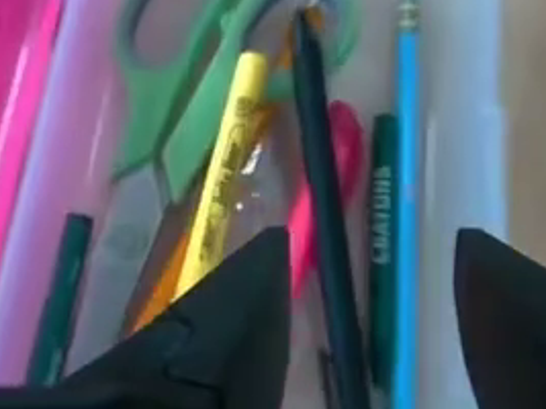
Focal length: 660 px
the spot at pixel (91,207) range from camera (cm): 20.9
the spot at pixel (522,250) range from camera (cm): 22.9
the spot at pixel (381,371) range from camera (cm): 20.9
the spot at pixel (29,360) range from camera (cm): 19.3
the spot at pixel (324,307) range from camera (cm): 21.4
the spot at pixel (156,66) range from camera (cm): 22.0
